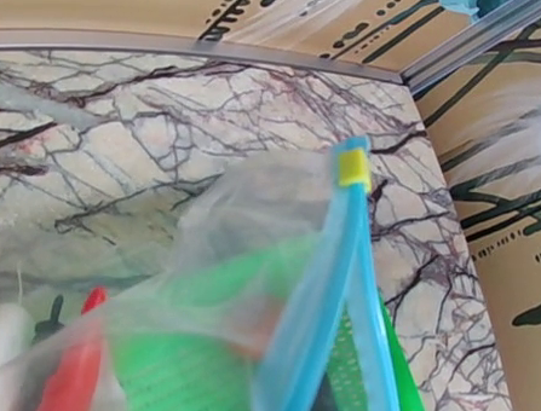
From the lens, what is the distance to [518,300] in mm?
737

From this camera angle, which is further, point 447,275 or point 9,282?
point 447,275

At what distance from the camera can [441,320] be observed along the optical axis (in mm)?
632

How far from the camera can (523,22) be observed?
683mm

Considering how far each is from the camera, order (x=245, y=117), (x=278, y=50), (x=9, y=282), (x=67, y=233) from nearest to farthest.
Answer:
(x=9, y=282) < (x=67, y=233) < (x=245, y=117) < (x=278, y=50)

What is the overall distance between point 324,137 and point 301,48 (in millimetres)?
132

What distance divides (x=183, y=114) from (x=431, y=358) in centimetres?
41.4

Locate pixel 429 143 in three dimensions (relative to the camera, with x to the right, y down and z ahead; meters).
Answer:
(0.249, -0.102, 0.774)

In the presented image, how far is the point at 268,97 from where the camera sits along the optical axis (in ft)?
1.94

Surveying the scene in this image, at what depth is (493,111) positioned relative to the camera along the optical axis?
0.75 metres

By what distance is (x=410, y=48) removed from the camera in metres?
0.76

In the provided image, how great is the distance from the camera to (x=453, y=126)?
2.650ft

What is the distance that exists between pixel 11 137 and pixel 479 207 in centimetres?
69.0

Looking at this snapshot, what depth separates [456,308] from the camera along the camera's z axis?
2.181 feet

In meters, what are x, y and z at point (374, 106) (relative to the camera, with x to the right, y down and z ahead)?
(0.150, -0.146, 0.725)

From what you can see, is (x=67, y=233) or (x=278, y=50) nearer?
(x=67, y=233)

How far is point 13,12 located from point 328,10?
14.35 inches

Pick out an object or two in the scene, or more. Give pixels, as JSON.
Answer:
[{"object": "zipper", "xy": [314, 313]}, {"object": "zip-top bag", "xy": [182, 262]}]
